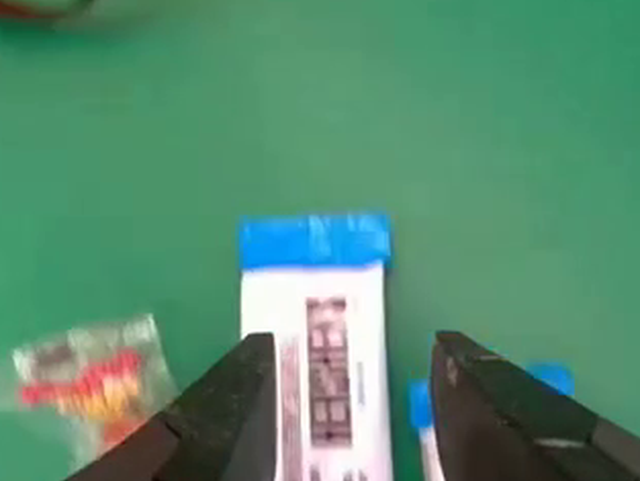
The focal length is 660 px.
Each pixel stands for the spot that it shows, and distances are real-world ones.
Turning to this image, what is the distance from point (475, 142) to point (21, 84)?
0.122 m

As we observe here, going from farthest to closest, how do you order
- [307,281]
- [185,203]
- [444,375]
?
[185,203]
[307,281]
[444,375]

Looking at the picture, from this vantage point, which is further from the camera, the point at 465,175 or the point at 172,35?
the point at 172,35

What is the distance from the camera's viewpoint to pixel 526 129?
0.515ft

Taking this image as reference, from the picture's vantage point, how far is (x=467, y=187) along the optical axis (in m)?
0.156

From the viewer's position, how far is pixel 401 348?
149 millimetres

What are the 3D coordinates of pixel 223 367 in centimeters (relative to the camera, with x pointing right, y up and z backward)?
(-1.3, -1.7, -8.7)

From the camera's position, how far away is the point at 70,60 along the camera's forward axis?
0.590 feet

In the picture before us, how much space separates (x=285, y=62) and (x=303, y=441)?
0.093 meters

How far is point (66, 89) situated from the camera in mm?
178

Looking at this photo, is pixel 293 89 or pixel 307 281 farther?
pixel 293 89

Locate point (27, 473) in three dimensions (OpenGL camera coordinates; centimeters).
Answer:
(-7.0, -5.5, -15.4)

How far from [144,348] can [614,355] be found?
10.0 centimetres

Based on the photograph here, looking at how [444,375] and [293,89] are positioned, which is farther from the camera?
[293,89]

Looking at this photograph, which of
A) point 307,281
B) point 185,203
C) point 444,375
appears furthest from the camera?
point 185,203

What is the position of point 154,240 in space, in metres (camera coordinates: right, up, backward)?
(-0.041, 0.000, -0.164)

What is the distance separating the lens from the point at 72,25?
0.182 m

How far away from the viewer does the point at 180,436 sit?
6.8 cm

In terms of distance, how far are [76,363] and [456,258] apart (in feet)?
0.281

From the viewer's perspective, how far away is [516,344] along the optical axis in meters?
0.146

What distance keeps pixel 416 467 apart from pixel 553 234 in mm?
59

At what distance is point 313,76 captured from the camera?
168 mm

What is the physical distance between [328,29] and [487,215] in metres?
0.063
